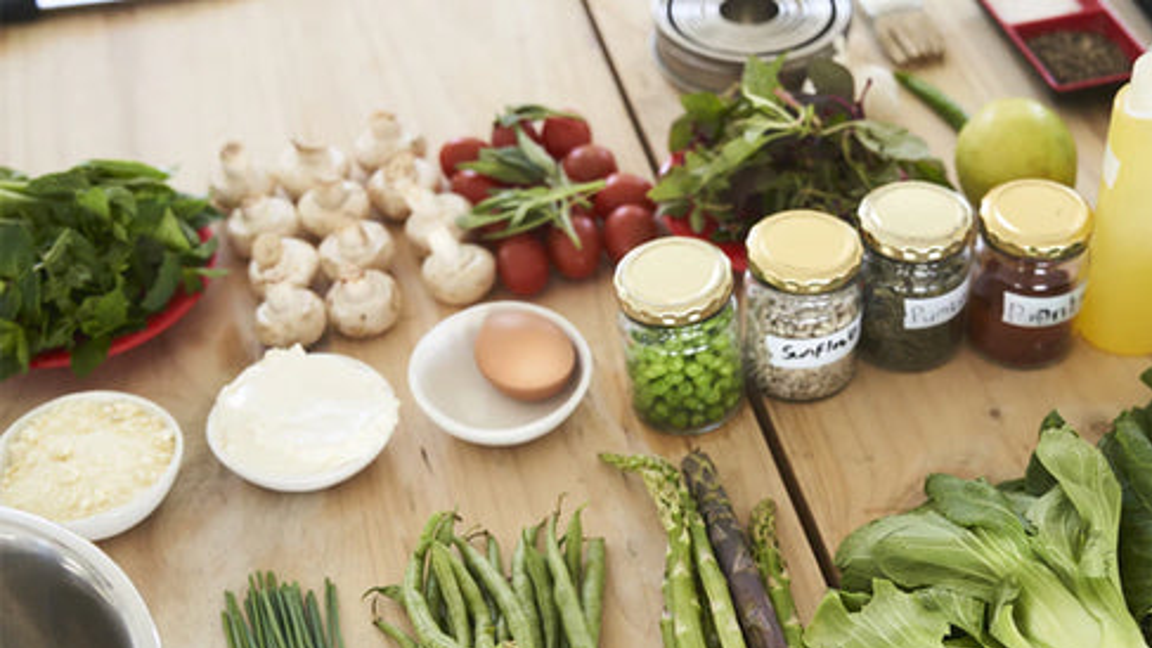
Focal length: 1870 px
The green pea in jar is roughly 5.8cm across.
The white ceramic bowl located at (301,419) is roughly 10.4cm across.
The white ceramic bowl located at (301,419) lies at a distance from the green pea in jar located at (680,334) of about 21.7cm.
Comparing the white ceramic bowl located at (301,419) and the bok choy, the smaller distance from the camera belongs to the bok choy.
The scene depth at the green pea in jar is 94.4cm.
The real-world length of the green pea in jar comes to approximately 10.1cm.
